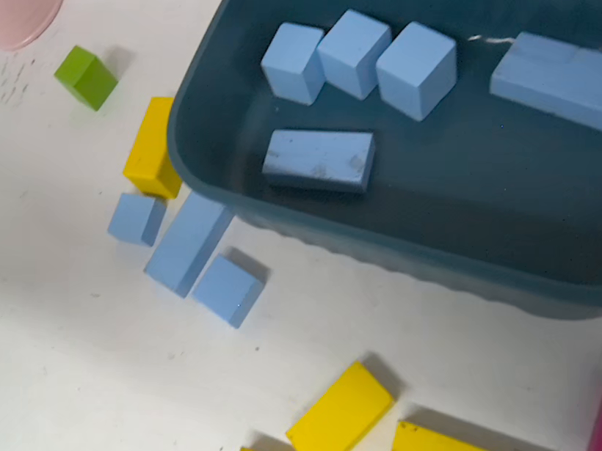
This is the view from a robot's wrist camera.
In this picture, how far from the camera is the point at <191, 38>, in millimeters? approx. 392mm
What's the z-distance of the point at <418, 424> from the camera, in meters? approx. 0.243m
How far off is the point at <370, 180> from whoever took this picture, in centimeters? approx. 30.0cm
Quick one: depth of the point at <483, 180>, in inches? approx. 11.2in
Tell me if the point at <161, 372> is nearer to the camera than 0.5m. yes
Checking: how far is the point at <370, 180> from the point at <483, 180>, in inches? approx. 2.3in
